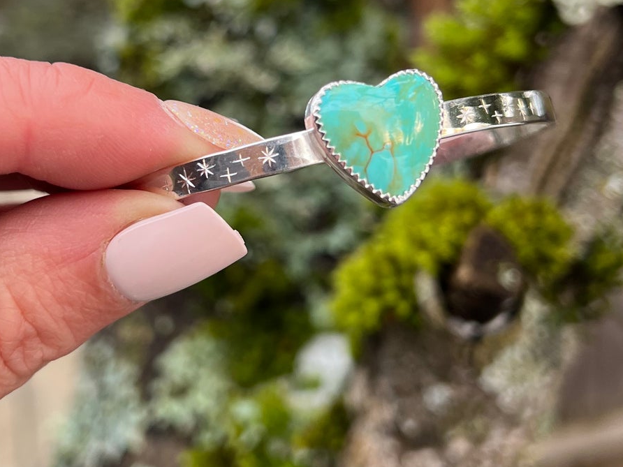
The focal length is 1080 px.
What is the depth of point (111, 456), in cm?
20.7
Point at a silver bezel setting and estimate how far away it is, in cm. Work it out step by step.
Location: (343, 164)
Endpoints: (353, 81), (388, 206)
Apparent size = sqrt((388 - 353)^2 + (206 - 81)^2) = 130 px
Physical size ≈ 1.7 cm
Distance from the camera = focal length * physical size / apparent size = 1080 * 1.7 / 130 = 14.1 cm
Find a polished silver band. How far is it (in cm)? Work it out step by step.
Location: (307, 146)
Endpoints: (142, 183), (554, 114)
Apparent size = sqrt((554 - 142)^2 + (183 - 114)^2) = 418 px
Physical size ≈ 5.4 cm
Distance from the camera = focal length * physical size / apparent size = 1080 * 5.4 / 418 = 14.0 cm
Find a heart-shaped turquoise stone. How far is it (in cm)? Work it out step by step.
Location: (383, 130)
Endpoints: (321, 91), (431, 161)
Apparent size = sqrt((431 - 321)^2 + (161 - 91)^2) = 130 px
Physical size ≈ 1.7 cm
Distance from the camera = focal length * physical size / apparent size = 1080 * 1.7 / 130 = 14.1 cm
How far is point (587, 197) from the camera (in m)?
0.162
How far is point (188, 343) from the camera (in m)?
0.209
